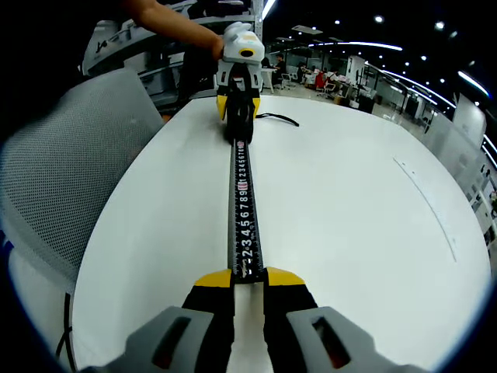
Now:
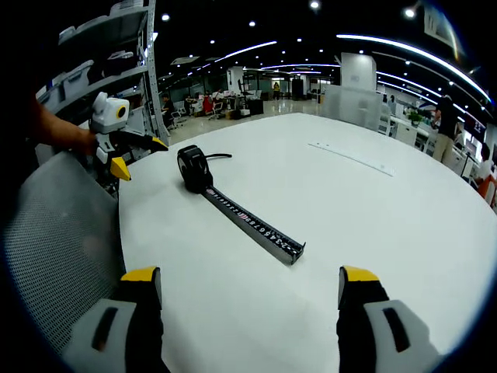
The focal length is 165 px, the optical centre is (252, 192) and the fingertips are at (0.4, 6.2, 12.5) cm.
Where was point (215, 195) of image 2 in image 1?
[240, 150]
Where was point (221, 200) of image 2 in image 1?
[240, 157]
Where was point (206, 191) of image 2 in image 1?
[236, 143]
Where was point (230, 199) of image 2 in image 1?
[250, 161]
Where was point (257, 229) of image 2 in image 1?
[239, 210]
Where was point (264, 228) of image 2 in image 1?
[248, 214]
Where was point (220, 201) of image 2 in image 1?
[238, 158]
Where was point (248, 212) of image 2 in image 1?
[251, 184]
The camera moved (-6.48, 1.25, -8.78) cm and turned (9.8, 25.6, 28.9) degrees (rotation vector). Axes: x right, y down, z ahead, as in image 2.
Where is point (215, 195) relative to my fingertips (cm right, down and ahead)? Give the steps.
Match in image 1: (240, 150)
Lens distortion: small
Corrected for the turn = (240, 150) rotated by (-9.8, -25.6, -28.9) degrees = (147, 207)
Parallax in x = 147 - 215 = -68 px
Pixels from centre = 147 - 252 = -105 px
Depth = (focal length * move right - pixels from centre * move ahead) / parallax = (165 * (-6.48) - (-105) * (-8.78)) / (-68) = (-1069.2 - 921.9) / (-68) = -1991.1 / (-68) = 29.3 cm
Right of the camera = (x - centre x) * depth / focal length = (215 - 252) * 29.3 / 165 = -6.6 cm
Down from the camera = (y - centre y) * depth / focal length = (195 - 192) * 29.3 / 165 = 0.5 cm
Offset = (right, down, depth) - fingertips = (-6.6, 0.5, 29.3) - (0.4, 6.2, 12.5) = (-7.0, -5.7, 16.8) cm
Is that point where the fingertips would close? no
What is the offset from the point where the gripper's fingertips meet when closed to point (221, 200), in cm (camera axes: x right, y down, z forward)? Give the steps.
Match in image 1: (240, 157)
Lens distortion: small
Corrected for the turn = (240, 157) rotated by (-9.8, -25.6, -28.9) degrees = (151, 214)
Parallax in x = 151 - 221 = -70 px
Pixels from centre = 151 - 252 = -101 px
Depth = (focal length * move right - pixels from centre * move ahead) / parallax = (165 * (-6.48) - (-101) * (-8.78)) / (-70) = (-1069.2 - 886.78) / (-70) = -1955.98 / (-70) = 27.9 cm
Right of the camera ~ -5.2 cm
Down from the camera ~ 1.5 cm
Offset = (right, down, depth) - fingertips = (-5.2, 1.5, 27.9) - (0.4, 6.2, 12.5) = (-5.6, -4.7, 15.4) cm
Is that point where the fingertips would close? no
